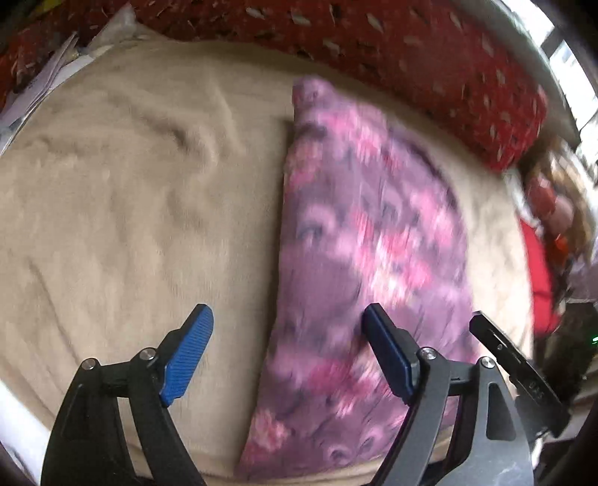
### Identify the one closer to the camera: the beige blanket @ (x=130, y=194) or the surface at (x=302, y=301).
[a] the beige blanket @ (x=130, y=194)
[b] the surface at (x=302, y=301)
b

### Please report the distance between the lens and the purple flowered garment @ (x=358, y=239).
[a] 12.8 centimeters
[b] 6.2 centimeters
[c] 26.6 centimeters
a

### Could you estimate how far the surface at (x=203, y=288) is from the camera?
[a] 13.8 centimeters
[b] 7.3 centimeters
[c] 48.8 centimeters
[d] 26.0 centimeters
a

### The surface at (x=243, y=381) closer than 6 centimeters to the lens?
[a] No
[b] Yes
a

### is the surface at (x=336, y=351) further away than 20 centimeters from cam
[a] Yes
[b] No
b

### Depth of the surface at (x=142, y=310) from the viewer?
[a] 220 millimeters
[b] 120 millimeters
b

